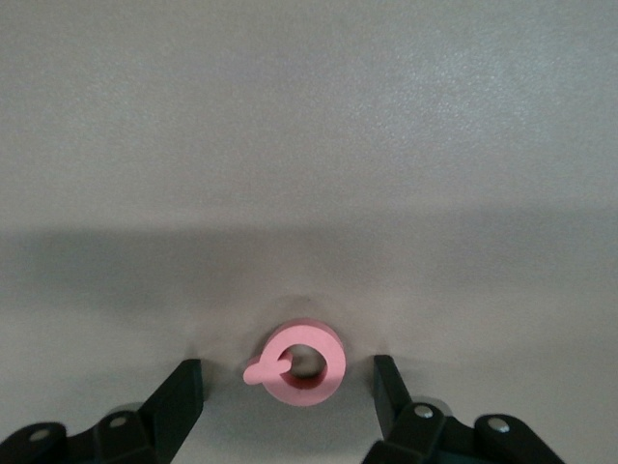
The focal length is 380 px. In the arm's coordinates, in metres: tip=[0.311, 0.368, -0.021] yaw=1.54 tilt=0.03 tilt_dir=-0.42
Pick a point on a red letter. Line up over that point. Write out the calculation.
Red letter: pixel (301, 365)
Going straight down, the gripper lands at: (286, 369)
Offset right in the picture ≈ 0.008 m
Offset up in the picture ≈ 0.008 m
Picture right, in the arm's axes = (cos(yaw), sin(yaw)) = (cos(1.54), sin(1.54)) = (0.031, 1.000)
Picture up, in the arm's axes = (-sin(yaw), cos(yaw)) = (-1.000, 0.031)
Move = offset right · picture right + offset up · picture up = 0.008 · (0.031, 1.000) + 0.008 · (-1.000, 0.031) = (-0.008, 0.008) m
Target = tip + move = (0.311, 0.368) + (-0.008, 0.008) = (0.303, 0.376) m
Length of the move = √((-0.008)² + 0.008²) = 0.011 m
Lined up before moving (within 0.02 m)? 0.011 < 0.02, so yes
